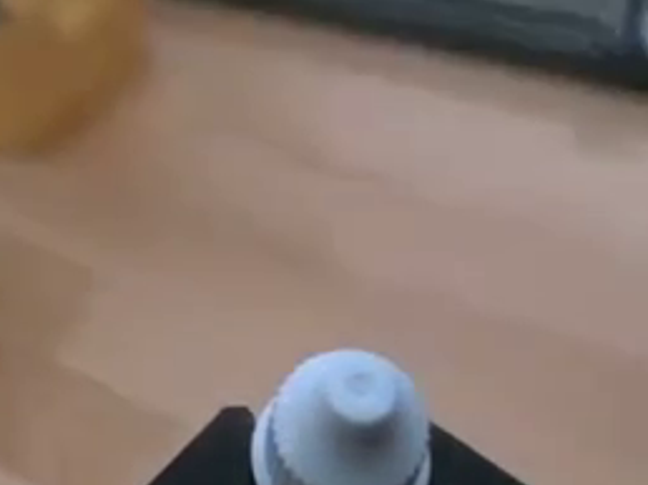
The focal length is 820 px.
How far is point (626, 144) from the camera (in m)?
0.371
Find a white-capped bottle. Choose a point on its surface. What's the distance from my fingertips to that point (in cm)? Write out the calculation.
Where the fingertips would meet: at (332, 432), depth ~ 10.9 cm
White-capped bottle: at (340, 448), depth ~ 7.6 cm
Forward = object depth - fingertip depth = 7.6 - 10.9 = -3.3 cm
Right of the fingertips ~ -0.2 cm
Down from the fingertips ~ -0.4 cm
Distance = sqrt(forward**2 + right**2 + down**2) = sqrt((-3.3)**2 + (-0.2)**2 + (-0.4)**2) = 3.3 cm
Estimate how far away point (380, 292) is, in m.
0.341
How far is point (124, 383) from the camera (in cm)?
33.0
